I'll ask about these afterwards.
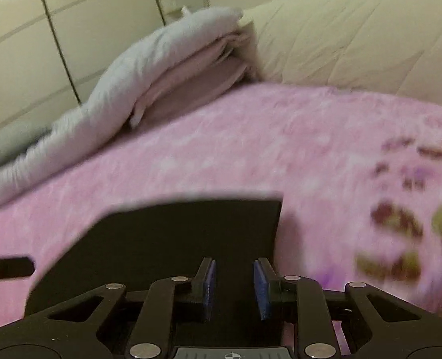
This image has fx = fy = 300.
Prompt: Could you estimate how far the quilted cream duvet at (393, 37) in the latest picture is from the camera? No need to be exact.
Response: 459 mm

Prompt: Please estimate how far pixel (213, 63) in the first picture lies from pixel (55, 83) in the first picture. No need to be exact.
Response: 1542 mm

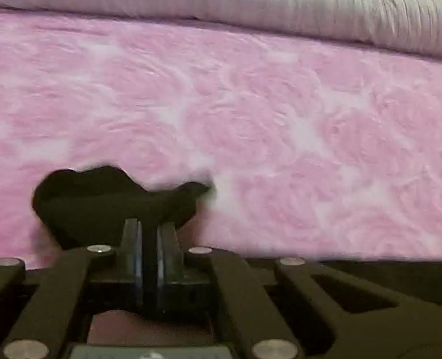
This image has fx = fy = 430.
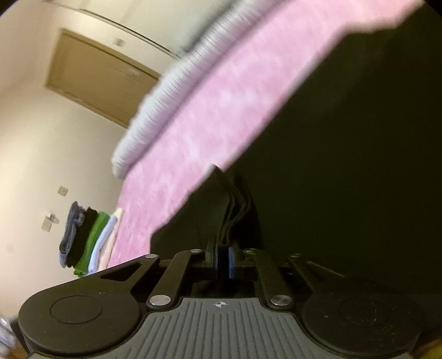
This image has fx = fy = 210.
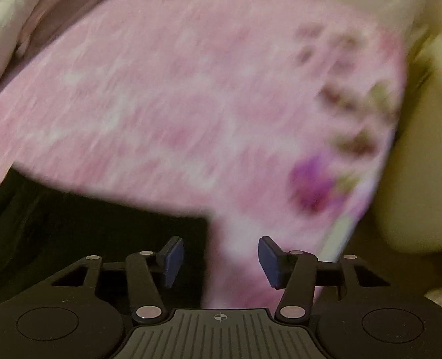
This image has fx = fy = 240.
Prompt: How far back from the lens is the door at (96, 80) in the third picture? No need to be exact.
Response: 1771 mm

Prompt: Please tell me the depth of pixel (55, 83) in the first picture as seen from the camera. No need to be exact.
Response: 1873 mm

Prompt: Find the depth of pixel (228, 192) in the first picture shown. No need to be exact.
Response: 408 mm

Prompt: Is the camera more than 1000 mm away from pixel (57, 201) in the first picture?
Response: No

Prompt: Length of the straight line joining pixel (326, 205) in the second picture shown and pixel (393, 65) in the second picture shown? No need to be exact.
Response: 401 mm

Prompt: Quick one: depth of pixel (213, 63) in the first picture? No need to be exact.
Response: 944 mm

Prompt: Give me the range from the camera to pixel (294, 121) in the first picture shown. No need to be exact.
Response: 562 mm

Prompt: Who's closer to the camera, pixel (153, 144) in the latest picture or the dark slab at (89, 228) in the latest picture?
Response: The dark slab at (89, 228) in the latest picture

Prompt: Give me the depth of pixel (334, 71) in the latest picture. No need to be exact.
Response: 269 mm

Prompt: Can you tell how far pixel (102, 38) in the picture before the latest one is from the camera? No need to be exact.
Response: 1420 mm

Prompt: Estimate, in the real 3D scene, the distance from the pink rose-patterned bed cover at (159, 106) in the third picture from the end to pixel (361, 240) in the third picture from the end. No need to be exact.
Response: 252 mm

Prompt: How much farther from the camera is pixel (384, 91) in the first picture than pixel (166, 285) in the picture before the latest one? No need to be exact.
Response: 463 mm

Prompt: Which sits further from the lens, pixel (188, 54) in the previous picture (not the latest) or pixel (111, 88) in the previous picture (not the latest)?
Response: Pixel (111, 88) in the previous picture (not the latest)

